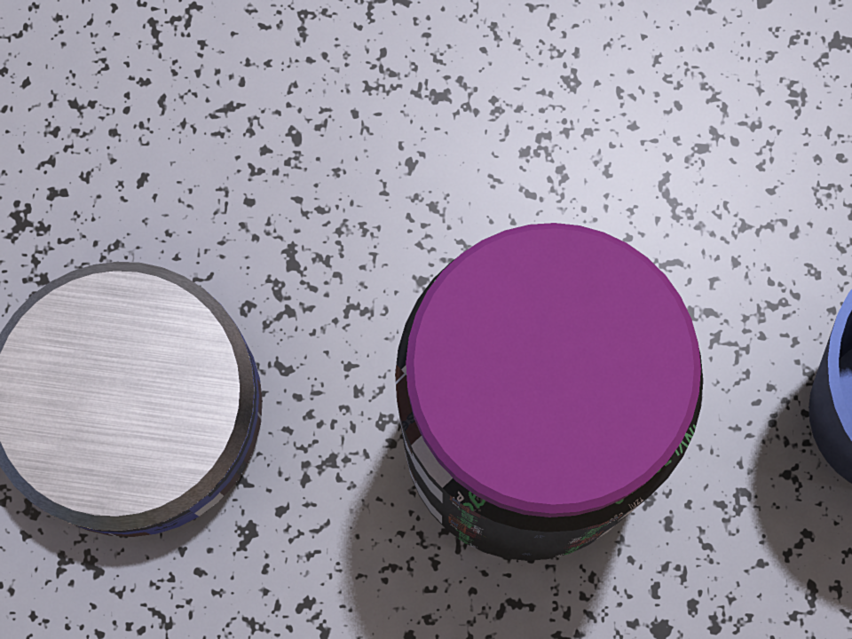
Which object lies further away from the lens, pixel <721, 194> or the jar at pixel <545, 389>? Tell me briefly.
pixel <721, 194>
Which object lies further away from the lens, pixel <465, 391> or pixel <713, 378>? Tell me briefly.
pixel <713, 378>
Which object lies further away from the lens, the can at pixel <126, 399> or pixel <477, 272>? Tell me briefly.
the can at pixel <126, 399>
